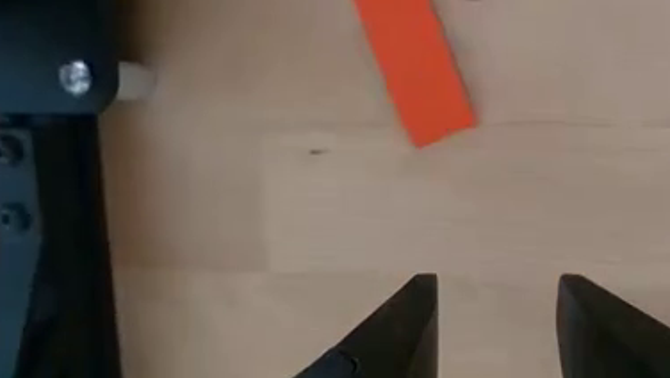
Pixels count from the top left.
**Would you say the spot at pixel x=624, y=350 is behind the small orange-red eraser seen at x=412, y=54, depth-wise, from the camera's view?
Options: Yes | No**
No

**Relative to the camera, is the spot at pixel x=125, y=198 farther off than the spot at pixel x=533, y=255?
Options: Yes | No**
Yes

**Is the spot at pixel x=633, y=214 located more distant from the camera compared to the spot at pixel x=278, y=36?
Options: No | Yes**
No

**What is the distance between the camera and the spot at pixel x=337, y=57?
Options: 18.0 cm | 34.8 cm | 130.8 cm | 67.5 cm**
18.0 cm

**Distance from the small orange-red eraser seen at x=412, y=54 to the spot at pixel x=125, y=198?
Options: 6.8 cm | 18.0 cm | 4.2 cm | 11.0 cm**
11.0 cm

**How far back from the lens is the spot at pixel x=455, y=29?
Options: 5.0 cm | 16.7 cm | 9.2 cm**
16.7 cm

